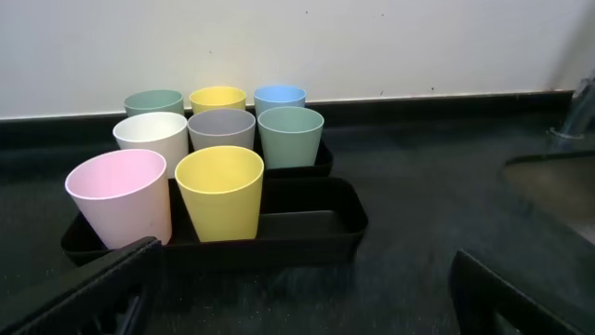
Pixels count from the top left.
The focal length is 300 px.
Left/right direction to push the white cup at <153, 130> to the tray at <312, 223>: right.
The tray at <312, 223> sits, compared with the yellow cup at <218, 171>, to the right in the photo.
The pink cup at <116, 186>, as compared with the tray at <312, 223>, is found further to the left in the image.
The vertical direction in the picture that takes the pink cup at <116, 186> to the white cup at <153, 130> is up.
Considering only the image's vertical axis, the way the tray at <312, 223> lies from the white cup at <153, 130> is down.
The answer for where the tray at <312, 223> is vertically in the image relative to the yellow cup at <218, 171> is down.
